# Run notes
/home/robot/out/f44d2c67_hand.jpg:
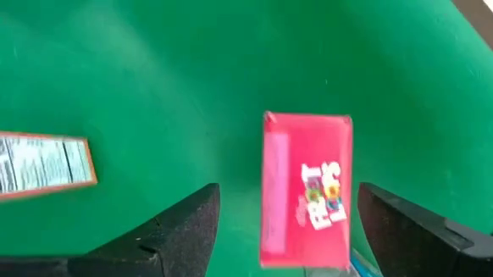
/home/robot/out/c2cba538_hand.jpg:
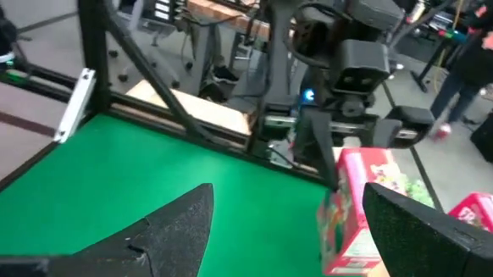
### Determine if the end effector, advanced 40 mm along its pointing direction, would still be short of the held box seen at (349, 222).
Yes

